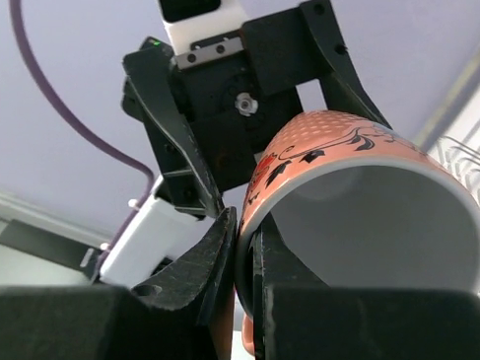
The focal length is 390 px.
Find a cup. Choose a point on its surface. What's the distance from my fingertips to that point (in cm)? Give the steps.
Where the fingertips would meet: pixel (247, 215), depth ≈ 14.9 cm
Cup: pixel (373, 214), depth ≈ 17.5 cm
Forward = object depth − fingertip depth = 17.5 − 14.9 = 2.6 cm
Right of the fingertips ≈ 5.6 cm
Down from the fingertips ≈ 0.3 cm
Distance = √(forward² + right² + down²) = √(2.6² + 5.6² + 0.3²) = 6.2 cm
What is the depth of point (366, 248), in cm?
17.0
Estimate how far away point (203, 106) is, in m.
0.26
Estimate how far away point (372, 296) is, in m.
0.03
